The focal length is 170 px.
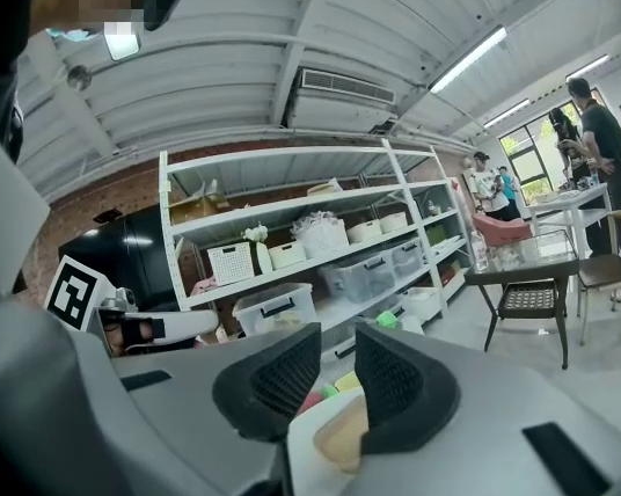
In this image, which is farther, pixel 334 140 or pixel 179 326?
pixel 334 140

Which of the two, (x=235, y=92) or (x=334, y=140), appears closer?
(x=235, y=92)

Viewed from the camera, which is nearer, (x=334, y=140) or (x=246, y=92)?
(x=246, y=92)

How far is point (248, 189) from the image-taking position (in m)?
1.667

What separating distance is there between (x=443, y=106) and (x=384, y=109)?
1.508 metres

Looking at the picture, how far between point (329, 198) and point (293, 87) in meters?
1.381

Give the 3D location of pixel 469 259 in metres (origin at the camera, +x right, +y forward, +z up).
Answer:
(2.129, 1.808, -0.176)

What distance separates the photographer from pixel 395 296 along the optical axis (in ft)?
4.881

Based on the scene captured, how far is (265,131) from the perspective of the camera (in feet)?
5.735

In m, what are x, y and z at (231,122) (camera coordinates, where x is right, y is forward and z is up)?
(-1.018, 1.811, 1.515)

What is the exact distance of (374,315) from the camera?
140.2 cm

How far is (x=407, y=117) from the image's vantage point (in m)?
2.341

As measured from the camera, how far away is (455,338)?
1070 mm

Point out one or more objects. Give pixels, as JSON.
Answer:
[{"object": "tan tray", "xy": [340, 432]}, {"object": "white table", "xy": [300, 454]}]

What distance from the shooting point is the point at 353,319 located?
1329 mm

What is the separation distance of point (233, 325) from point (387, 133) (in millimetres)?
3228

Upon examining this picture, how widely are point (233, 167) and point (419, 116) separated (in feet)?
10.678

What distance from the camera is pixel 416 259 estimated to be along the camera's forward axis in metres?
1.404
